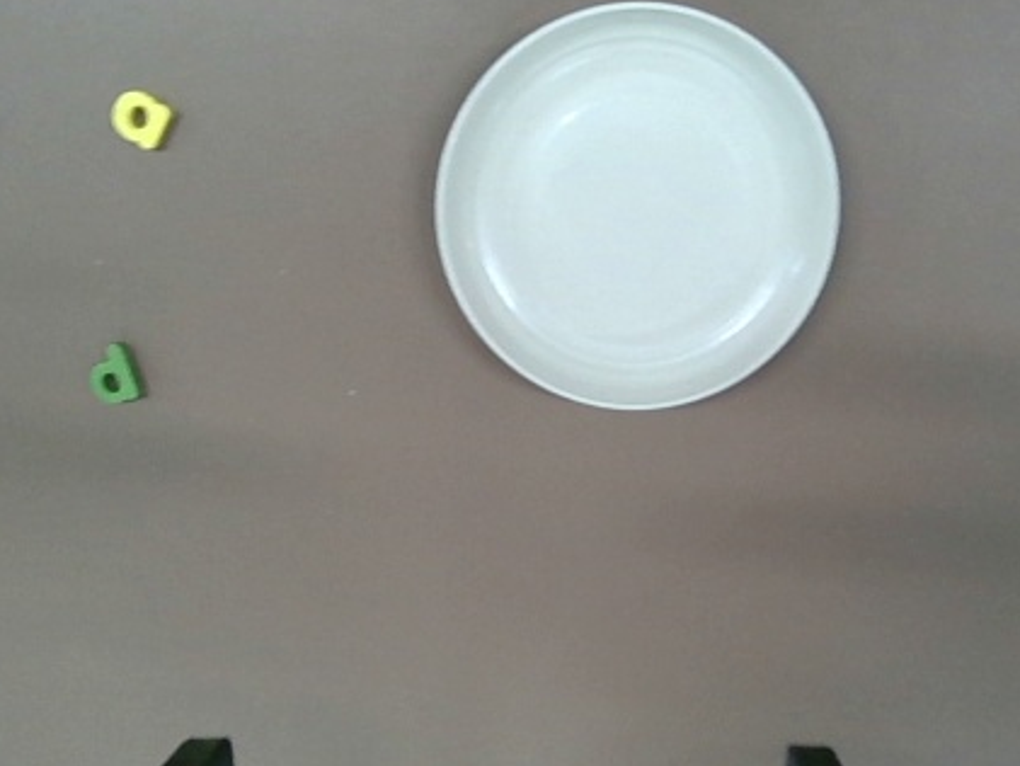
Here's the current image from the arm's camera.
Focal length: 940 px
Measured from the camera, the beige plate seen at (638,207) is 480 millimeters away.
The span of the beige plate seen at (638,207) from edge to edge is 201 millimeters.
